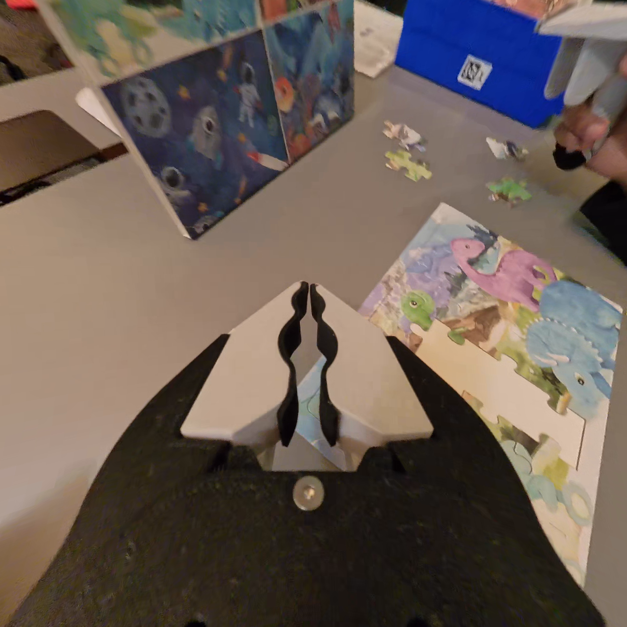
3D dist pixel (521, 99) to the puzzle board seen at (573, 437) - 49 centimeters.
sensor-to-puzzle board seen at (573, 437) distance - 21 centimeters.
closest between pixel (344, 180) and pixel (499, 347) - Pixel (499, 347).
